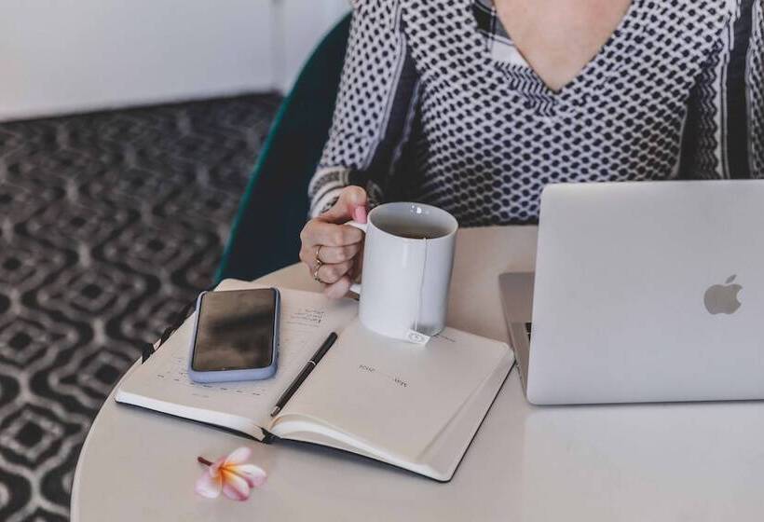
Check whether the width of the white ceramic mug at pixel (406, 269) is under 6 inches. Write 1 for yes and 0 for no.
1
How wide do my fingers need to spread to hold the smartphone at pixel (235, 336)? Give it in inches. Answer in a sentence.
It's about 3.4 inches across.
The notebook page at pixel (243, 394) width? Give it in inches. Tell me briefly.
Maybe 5.1 inches.
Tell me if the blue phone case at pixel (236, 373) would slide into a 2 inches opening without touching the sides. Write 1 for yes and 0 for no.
0
